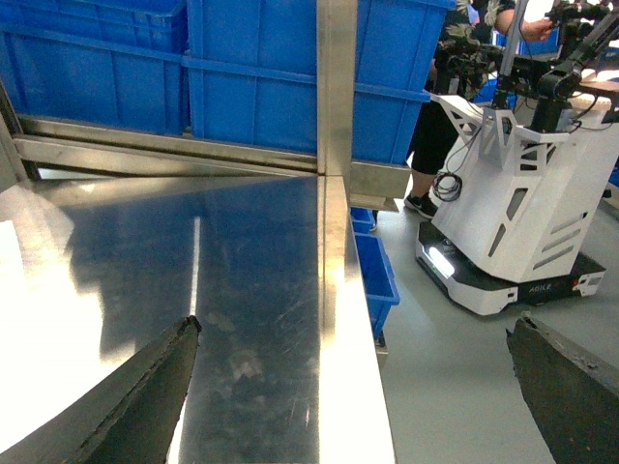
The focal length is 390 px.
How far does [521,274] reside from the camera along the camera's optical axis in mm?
1498

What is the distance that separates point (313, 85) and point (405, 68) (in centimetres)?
17.7

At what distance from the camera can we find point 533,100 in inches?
55.60

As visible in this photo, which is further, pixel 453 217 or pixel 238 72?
pixel 453 217

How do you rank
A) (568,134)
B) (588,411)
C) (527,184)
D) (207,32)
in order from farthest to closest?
(527,184) → (568,134) → (207,32) → (588,411)

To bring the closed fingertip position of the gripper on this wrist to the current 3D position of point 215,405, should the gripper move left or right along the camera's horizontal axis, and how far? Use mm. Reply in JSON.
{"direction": "left", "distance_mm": 91}

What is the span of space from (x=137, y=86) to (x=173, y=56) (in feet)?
0.34

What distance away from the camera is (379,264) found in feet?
4.07

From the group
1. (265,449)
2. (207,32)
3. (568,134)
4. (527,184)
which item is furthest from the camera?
(527,184)

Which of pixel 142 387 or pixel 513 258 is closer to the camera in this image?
pixel 142 387

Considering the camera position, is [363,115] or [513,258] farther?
[513,258]

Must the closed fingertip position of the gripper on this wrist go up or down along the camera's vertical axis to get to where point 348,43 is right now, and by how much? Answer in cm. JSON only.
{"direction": "up", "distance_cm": 34.5}

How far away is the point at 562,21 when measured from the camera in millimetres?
1196

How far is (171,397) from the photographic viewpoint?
0.294 feet

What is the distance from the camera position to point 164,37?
2.484ft

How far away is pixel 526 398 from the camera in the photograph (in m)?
0.09

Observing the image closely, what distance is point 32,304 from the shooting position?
427 millimetres

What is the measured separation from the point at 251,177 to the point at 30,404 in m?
0.52

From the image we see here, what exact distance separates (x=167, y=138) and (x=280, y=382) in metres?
0.60

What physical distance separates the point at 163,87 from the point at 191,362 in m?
0.83

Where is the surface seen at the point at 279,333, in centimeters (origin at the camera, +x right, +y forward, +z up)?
(-3.7, 39.1, -9.3)

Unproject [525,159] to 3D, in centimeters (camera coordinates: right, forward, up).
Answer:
(74.4, 136.7, 28.9)

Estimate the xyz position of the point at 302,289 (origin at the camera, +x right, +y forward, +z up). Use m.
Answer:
(-0.015, 0.453, -0.057)

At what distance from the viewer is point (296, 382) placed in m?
0.34

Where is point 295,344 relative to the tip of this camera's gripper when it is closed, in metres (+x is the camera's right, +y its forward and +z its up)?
(-0.028, 0.277, -0.079)

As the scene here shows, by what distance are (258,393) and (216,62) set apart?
24.43 inches

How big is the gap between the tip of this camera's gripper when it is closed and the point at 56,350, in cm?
38.0
